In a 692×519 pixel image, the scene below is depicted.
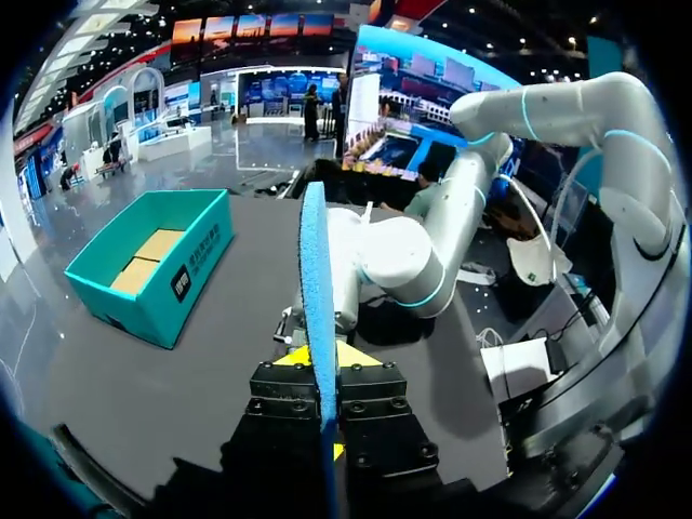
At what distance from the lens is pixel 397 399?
0.249ft

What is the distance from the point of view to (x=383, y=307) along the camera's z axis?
474 millimetres

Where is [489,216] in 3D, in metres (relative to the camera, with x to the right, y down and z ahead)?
(2.173, -0.580, 2.704)

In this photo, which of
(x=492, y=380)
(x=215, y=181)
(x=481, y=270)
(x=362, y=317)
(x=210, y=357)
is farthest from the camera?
(x=215, y=181)

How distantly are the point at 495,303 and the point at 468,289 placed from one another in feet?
0.950

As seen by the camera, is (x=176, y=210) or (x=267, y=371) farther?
(x=176, y=210)

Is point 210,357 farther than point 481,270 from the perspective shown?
No

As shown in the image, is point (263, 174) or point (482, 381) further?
point (263, 174)

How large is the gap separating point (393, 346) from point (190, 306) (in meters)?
0.407

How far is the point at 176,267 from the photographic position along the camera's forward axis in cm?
33.6

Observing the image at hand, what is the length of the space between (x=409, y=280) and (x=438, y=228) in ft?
0.400

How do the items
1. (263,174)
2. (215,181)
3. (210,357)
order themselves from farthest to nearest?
(263,174), (215,181), (210,357)

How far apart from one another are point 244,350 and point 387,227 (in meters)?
0.312

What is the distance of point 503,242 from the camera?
7.850 ft

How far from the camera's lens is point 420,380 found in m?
0.347

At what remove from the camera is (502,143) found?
35.6 cm

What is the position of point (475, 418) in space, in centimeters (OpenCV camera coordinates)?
(24.9, 29.0, 27.6)

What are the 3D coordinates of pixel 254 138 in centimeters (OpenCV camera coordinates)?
(-195.3, -282.7, 469.5)

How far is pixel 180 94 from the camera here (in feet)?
12.098

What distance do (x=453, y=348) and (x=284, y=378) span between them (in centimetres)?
43.3

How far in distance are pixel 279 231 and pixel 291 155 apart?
3.816 m

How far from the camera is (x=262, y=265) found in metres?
0.529

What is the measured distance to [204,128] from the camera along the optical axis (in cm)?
384.3
